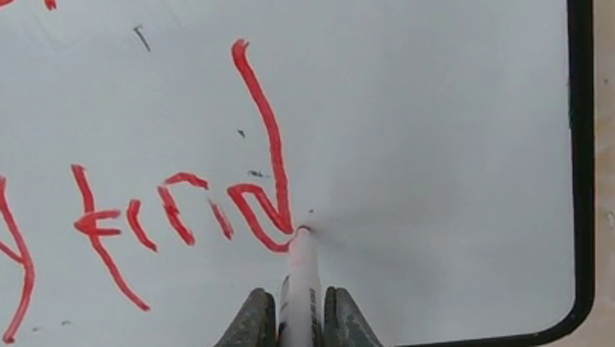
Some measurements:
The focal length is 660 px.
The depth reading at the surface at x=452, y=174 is 184 millimeters.
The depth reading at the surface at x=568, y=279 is 200 millimeters.
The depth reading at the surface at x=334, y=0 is 161 millimeters.
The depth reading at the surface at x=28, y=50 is 179 millimeters.
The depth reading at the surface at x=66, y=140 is 193 millimeters.
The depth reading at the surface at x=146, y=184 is 198 millimeters.
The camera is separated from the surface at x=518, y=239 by 193 millimeters.
